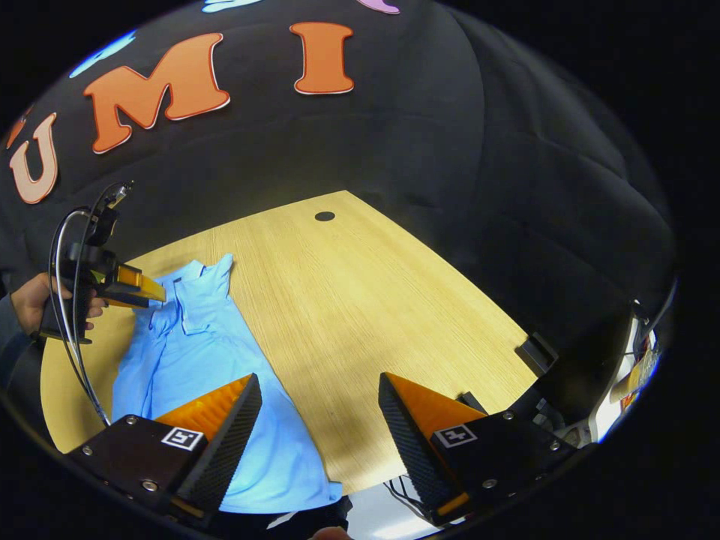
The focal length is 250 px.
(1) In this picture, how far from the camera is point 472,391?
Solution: Approximately 23.8 cm.
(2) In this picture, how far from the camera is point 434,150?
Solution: Approximately 60.6 cm.
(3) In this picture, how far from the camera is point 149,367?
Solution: Approximately 21.7 cm.
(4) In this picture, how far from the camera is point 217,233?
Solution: Approximately 55.1 cm.
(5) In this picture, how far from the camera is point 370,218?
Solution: Approximately 57.5 cm.
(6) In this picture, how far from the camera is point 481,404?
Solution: Approximately 22.2 cm.
